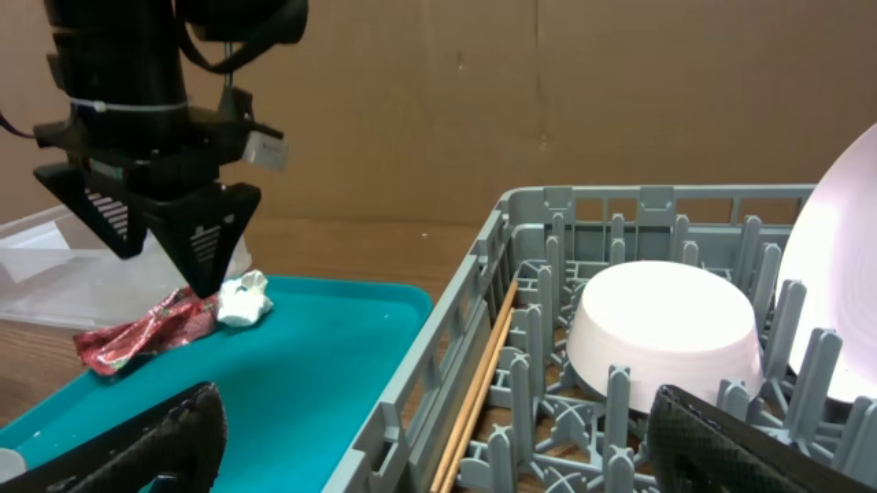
**Question:** Estimate the left/right move needed to align the gripper with the wooden stick at pixel 503,314. [inches] Use signs: + is right.
**Answer:** 2.3

**Question:** Which way should I jog the tool to line it up with the chopstick at pixel 467,418, left or right?
**Answer:** right

**Question:** What's the distance between the gripper's fingertips and the grey dish rack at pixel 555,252, in inches?
**Answer:** 14.9

**Question:** tcp to the chopstick at pixel 467,418 along the approach axis, how far
[inches]
**Answer:** 5.8

**Question:** wrist view, fingers at the chopstick at pixel 467,418, up or down?
**Answer:** down

**Question:** how far do I still have to push forward to be even with the wooden stick at pixel 503,314
[inches]
**Answer:** 10.3

